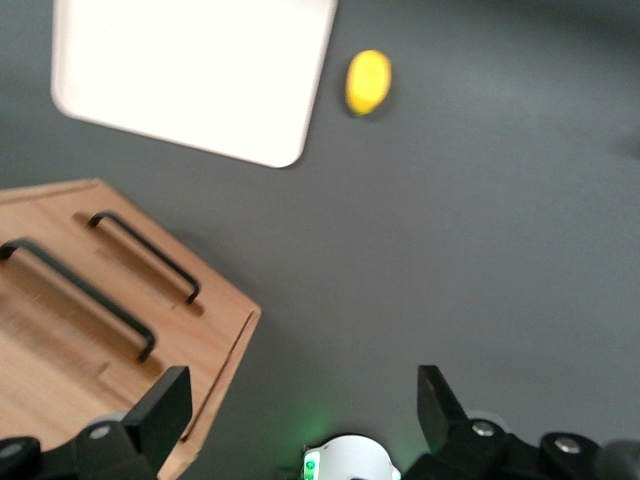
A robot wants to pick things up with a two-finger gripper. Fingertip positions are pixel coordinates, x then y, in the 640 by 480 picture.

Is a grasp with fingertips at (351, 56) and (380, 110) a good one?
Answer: Yes

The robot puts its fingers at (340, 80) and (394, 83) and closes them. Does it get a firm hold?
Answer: Yes

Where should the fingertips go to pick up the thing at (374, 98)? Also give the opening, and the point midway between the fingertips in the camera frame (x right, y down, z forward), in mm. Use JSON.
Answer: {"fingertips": [[341, 82], [392, 86]], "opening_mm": 74, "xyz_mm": [61, -224, 552]}

